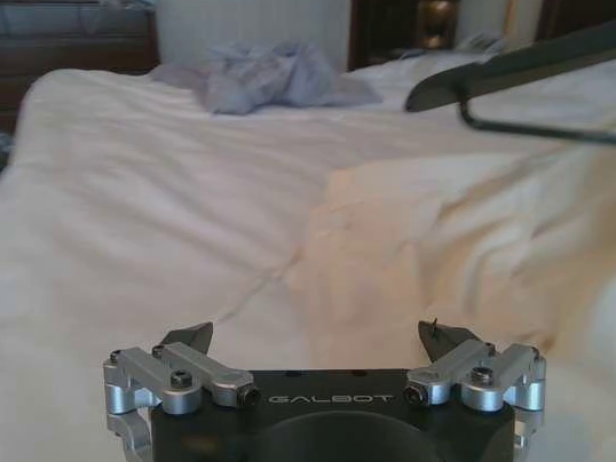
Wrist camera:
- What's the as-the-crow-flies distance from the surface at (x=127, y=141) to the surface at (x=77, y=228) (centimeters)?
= 29.1
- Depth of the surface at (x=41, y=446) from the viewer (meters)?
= 0.179
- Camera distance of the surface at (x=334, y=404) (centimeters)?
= 11.9
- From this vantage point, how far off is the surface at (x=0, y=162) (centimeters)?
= 226.1
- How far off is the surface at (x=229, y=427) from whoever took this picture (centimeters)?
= 11.2
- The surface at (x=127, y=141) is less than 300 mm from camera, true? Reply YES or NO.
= NO
